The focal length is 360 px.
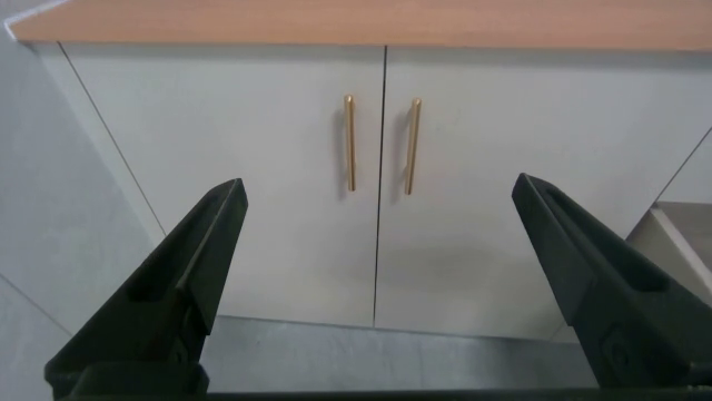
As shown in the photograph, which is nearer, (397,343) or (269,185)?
(269,185)

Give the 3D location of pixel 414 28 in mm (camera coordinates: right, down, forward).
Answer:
(63, -192, 392)

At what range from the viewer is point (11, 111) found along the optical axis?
417 millimetres

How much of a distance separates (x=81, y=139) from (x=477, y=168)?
1.886ft

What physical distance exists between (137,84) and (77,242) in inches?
9.94

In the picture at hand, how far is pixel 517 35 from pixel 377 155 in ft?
0.74

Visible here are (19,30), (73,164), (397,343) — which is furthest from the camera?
(397,343)

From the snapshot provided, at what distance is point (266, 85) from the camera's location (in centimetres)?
44.8

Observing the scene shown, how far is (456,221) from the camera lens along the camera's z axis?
23.76 inches

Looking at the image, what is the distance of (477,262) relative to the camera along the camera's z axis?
0.68 m

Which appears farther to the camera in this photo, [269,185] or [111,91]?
[269,185]

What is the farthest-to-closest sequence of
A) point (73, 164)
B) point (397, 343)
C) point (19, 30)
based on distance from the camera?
point (397, 343), point (73, 164), point (19, 30)

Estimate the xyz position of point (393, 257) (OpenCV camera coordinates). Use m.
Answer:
(0.070, 0.101, 0.689)

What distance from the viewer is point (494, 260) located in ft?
2.21

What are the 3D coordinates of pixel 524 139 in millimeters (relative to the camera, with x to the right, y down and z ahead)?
(225, -87, 482)

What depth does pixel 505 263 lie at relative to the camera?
679 millimetres

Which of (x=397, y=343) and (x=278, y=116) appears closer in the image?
(x=278, y=116)

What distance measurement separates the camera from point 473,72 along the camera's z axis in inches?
16.54

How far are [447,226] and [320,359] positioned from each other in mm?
571

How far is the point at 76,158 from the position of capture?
1.665 feet

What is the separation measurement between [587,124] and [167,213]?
662 millimetres

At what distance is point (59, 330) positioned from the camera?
49.4 centimetres

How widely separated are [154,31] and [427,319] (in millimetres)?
761
